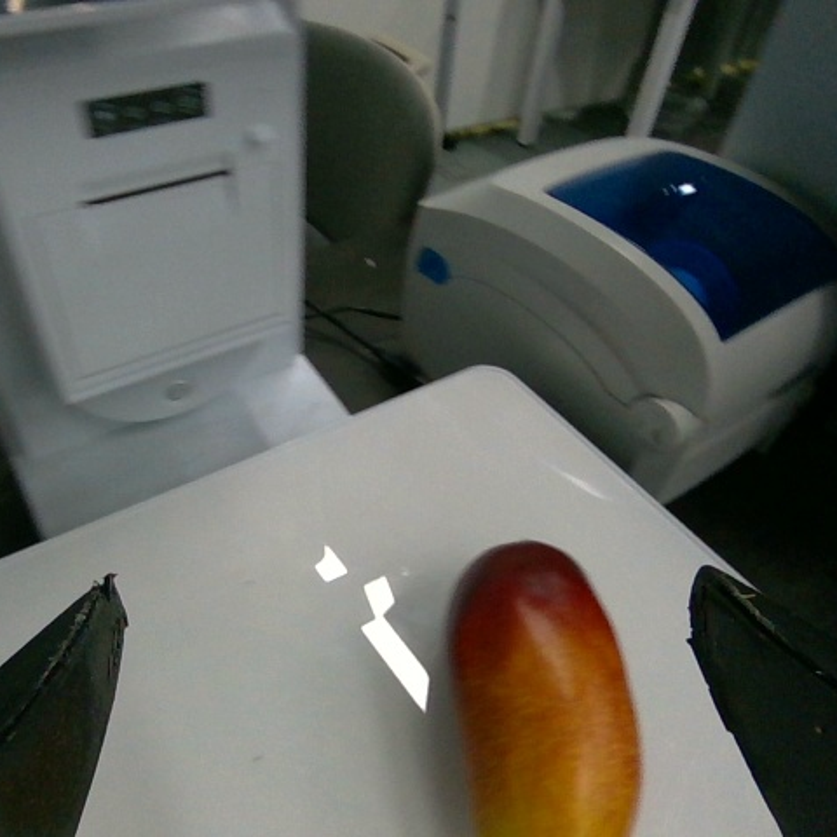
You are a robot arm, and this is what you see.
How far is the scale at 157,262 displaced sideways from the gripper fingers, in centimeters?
left: 8.7 cm
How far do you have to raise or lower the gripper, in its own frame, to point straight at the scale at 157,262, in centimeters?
down: 2.1 cm
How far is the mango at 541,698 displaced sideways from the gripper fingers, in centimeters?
right: 5.5 cm
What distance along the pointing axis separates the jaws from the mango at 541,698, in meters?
around 0.073 m
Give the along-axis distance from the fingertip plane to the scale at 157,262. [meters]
around 0.227 m
